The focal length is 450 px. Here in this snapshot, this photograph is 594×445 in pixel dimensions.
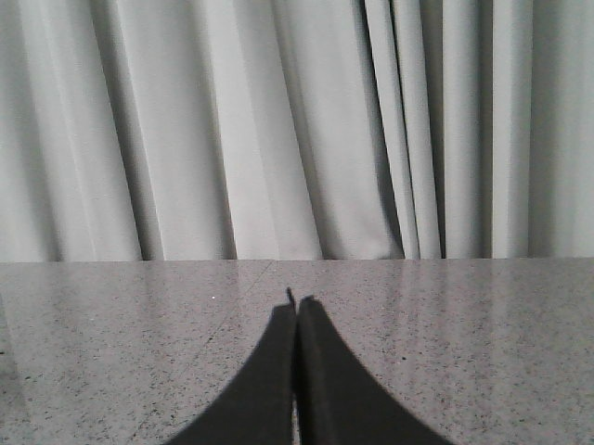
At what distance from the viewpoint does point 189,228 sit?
70.7 cm

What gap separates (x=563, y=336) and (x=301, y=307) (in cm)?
37.7

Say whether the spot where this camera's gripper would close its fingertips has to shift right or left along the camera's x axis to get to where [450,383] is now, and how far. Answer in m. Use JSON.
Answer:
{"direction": "right", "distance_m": 0.112}

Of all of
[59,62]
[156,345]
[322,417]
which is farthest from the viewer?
[59,62]

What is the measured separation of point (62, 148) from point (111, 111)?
0.108m

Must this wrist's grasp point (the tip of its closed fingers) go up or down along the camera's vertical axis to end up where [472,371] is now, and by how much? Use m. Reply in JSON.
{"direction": "down", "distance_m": 0.091}

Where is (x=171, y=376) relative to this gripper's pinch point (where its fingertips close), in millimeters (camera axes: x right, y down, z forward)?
(-108, 105, 264)

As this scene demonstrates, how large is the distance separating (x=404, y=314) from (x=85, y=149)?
1.709 ft

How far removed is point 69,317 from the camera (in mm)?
525

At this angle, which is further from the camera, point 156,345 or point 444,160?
point 444,160

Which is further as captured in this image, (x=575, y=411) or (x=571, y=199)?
(x=571, y=199)

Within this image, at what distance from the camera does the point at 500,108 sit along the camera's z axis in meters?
0.572

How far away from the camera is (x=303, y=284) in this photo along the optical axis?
566mm

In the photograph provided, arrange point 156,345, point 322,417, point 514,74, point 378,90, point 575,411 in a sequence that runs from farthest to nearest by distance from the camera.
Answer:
point 378,90
point 514,74
point 156,345
point 575,411
point 322,417

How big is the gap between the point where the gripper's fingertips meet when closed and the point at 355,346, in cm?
30.7

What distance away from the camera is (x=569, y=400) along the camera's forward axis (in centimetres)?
31.4

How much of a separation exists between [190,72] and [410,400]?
533 millimetres

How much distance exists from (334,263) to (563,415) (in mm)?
360

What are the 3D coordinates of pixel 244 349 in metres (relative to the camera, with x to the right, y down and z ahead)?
(-0.052, 0.126, 0.419)

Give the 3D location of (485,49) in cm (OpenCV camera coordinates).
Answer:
(23.7, -20.9, 58.5)

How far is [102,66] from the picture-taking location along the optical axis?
2.248 ft

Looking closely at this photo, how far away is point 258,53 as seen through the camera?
0.609 meters

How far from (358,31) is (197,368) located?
44.9 cm

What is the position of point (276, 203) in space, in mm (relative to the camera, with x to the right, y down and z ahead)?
(-36, -14, 660)

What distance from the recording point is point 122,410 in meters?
0.341

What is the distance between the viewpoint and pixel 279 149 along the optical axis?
0.639 meters
